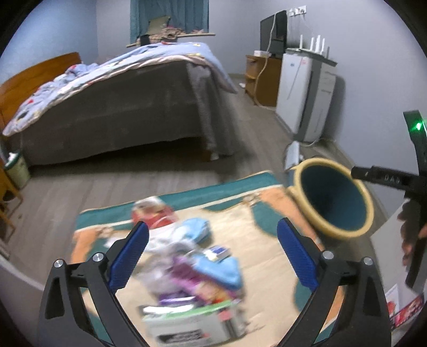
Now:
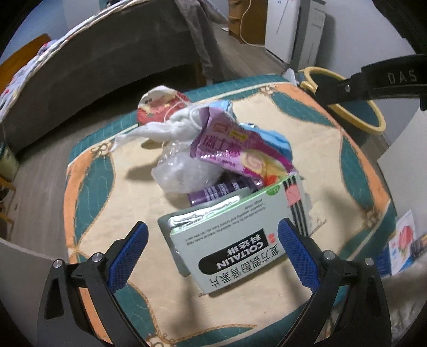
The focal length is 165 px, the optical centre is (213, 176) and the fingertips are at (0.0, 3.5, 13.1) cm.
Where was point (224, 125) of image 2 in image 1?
[187, 267]
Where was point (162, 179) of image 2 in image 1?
[144, 282]
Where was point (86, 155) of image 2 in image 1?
[91, 231]
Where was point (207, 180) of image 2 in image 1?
[175, 289]
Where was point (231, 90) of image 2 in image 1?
[215, 199]
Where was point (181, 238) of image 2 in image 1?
[148, 323]
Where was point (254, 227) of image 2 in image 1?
[195, 327]
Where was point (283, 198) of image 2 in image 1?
[216, 317]
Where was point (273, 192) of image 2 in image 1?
[209, 313]
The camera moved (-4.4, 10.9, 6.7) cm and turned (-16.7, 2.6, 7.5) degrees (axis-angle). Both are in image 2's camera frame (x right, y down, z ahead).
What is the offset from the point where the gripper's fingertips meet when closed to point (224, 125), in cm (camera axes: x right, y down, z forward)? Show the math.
In image 1: (187, 267)
Lens distortion: too large to triangulate
Depth by eye ≈ 14.6 cm
Right of the camera ≈ 0.9 cm
Down from the camera ≈ -4.7 cm
Offset = (right, down, depth) − fingertips = (0.9, -4.7, 14.6) − (0.0, 3.5, 13.1) = (0.9, -8.2, 1.5) cm
Between the fingers? no
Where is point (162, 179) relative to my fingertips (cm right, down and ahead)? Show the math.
In image 1: (144, 282)
Lens distortion: too large to triangulate
Depth by eye ≈ 16.7 cm
Right of the camera ≈ -5.3 cm
Down from the camera ≈ 0.4 cm
Offset = (right, down, depth) − fingertips = (-5.3, 0.4, 16.7) − (0.0, 3.5, 13.1) = (-5.3, -3.1, 3.6) cm
Between the fingers? no
